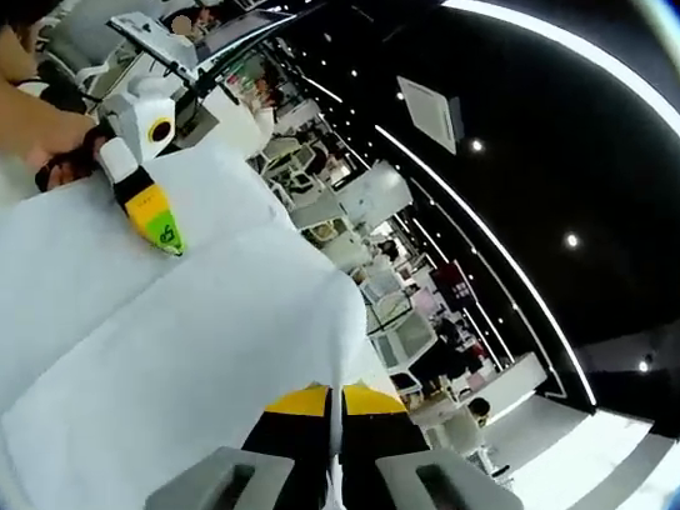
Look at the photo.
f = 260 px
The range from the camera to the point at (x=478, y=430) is 166 cm.
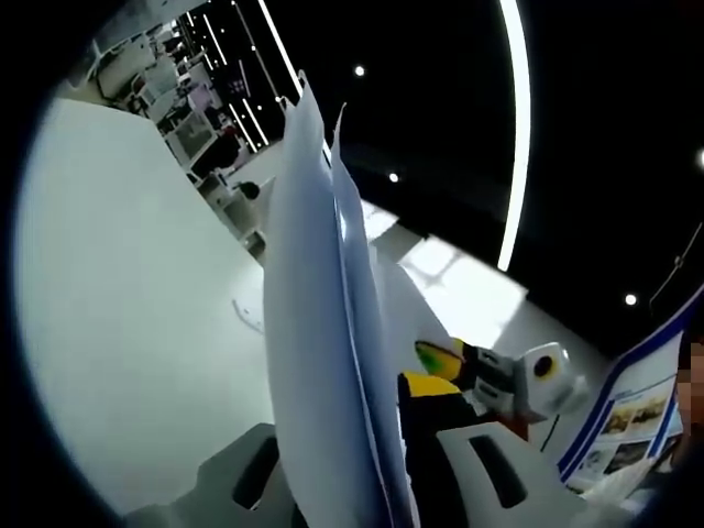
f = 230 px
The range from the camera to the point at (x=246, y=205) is 212 cm.
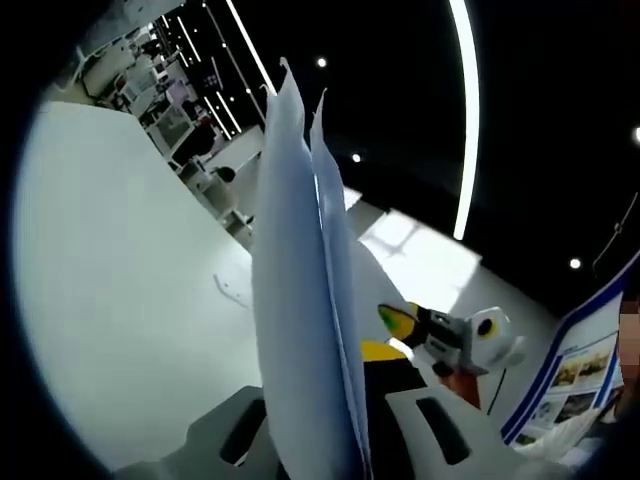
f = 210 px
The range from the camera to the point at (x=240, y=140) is 472 cm.
